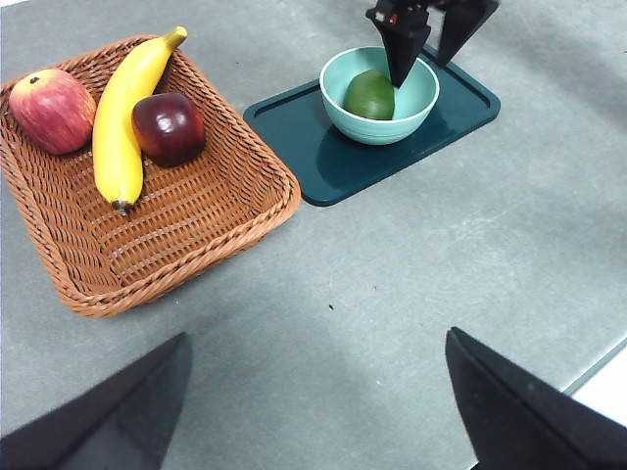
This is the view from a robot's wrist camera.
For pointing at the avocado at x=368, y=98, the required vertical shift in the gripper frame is up.
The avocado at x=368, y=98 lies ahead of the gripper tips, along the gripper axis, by 368 mm.
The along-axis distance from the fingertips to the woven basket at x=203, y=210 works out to 296 mm.
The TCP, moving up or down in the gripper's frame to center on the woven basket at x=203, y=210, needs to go 53 mm down.
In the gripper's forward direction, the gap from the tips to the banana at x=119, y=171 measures 282 mm.
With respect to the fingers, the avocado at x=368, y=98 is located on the right.
